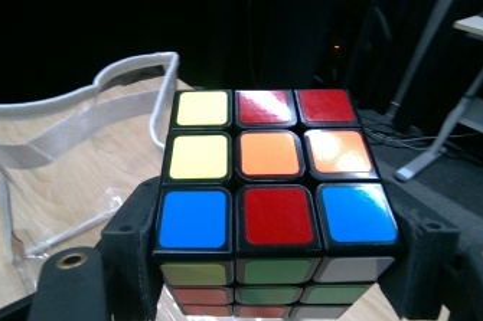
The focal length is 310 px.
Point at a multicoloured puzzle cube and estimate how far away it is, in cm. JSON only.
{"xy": [277, 243], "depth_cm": 7.0}
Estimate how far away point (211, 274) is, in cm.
7.5
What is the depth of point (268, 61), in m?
1.617
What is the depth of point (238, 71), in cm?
172.5
